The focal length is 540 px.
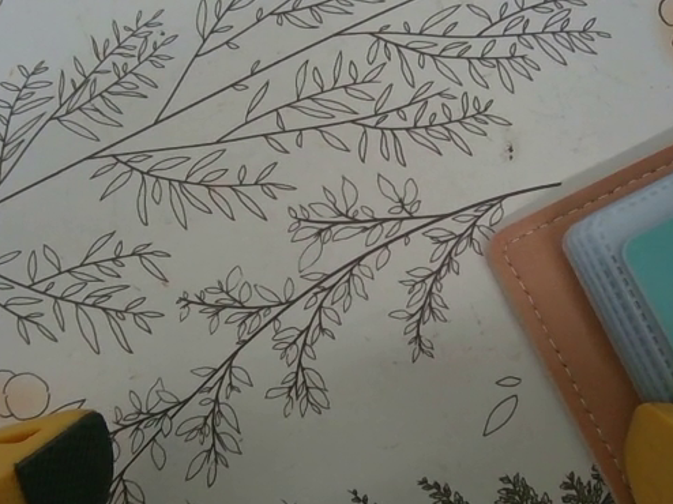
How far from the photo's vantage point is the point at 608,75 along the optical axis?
0.343ft

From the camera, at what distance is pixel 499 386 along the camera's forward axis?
0.100 meters

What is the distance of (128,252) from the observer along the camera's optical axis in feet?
0.358

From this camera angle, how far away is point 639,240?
9.0 centimetres

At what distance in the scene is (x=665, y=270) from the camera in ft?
0.291

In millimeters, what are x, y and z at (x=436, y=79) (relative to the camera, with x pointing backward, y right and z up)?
(-108, 20, 35)

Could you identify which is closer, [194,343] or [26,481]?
[26,481]

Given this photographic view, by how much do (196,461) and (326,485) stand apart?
25mm

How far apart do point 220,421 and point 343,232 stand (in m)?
0.043

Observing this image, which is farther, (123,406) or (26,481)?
(123,406)

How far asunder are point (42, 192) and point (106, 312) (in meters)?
0.029

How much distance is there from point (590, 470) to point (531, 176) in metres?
0.056

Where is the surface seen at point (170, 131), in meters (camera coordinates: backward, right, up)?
(-0.111, -0.034, 0.025)

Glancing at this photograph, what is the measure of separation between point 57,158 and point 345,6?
6.8cm

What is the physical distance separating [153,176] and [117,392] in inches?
1.71

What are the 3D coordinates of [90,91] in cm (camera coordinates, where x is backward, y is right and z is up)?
(-11.4, -5.2, 3.4)

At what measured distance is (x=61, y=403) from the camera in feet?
0.351

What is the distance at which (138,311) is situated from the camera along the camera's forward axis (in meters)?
0.108

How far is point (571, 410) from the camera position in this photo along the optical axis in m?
0.097

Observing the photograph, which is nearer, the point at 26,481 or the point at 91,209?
the point at 26,481

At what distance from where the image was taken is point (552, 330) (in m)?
0.098
